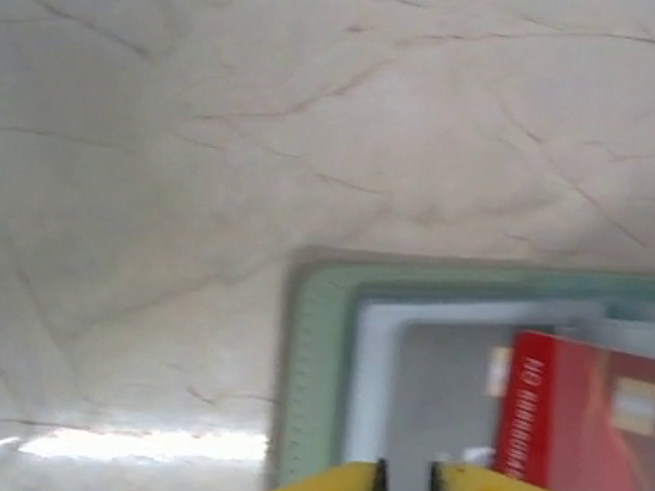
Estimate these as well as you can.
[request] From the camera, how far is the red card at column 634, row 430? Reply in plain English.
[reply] Depth: 134 millimetres.
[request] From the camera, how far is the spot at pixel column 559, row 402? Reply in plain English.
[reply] Depth: 146 millimetres.
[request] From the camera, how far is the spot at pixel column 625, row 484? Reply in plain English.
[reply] Depth: 135 millimetres.
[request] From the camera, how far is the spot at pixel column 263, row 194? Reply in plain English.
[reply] Depth: 133 millimetres.
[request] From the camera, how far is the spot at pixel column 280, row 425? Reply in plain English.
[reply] Depth: 144 millimetres.
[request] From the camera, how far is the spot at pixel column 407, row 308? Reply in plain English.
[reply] Depth: 148 millimetres.
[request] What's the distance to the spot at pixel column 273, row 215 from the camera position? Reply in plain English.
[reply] Its depth is about 134 millimetres.
